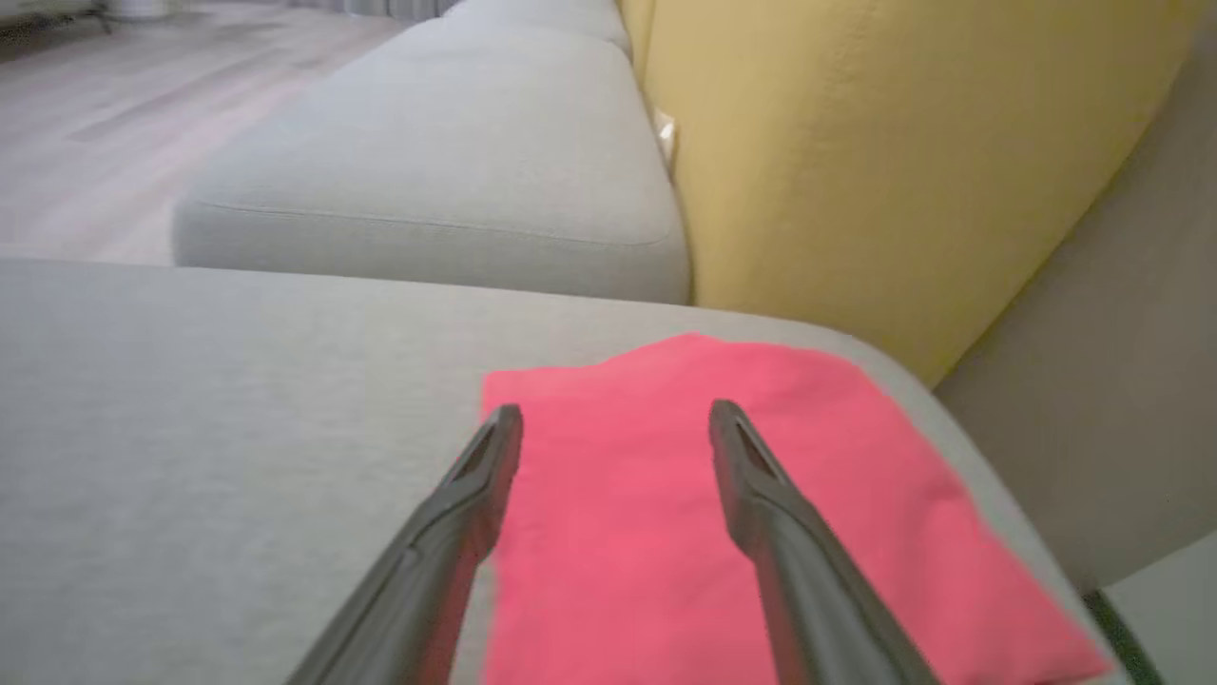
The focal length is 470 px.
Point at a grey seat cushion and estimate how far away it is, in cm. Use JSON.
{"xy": [458, 167], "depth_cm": 50.6}
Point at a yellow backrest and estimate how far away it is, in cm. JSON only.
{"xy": [906, 131], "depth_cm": 34.5}
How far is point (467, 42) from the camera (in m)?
0.885
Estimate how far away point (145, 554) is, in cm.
16.3
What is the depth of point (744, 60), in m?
0.463
